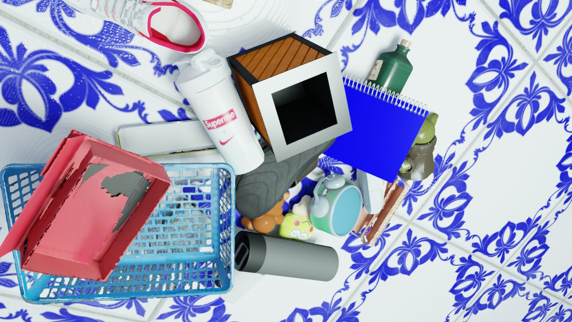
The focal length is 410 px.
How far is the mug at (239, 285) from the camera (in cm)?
91.5
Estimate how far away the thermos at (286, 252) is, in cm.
90.4
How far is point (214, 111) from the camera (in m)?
0.67
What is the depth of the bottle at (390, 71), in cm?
83.3
